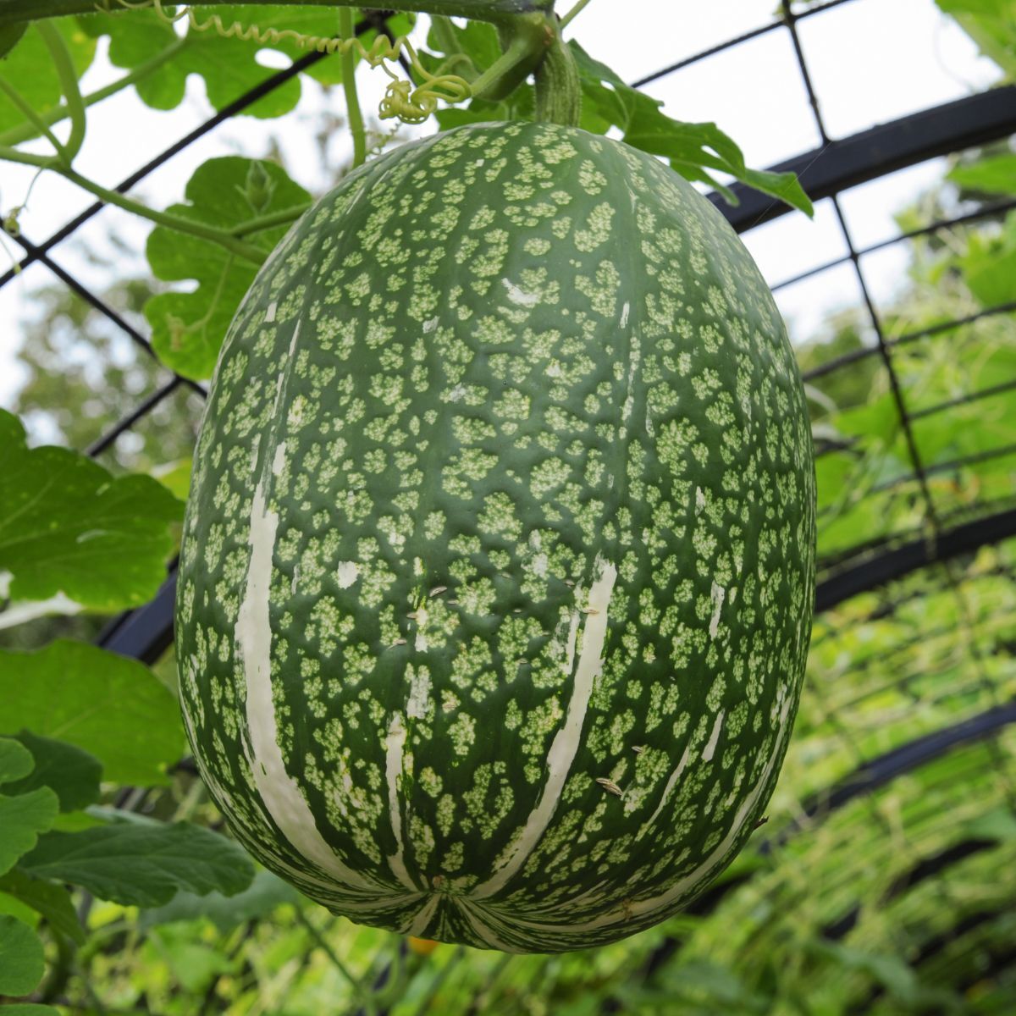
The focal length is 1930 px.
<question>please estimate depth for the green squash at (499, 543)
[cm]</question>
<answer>55.8 cm</answer>
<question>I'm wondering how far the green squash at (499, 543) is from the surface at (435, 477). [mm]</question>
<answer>28 mm</answer>
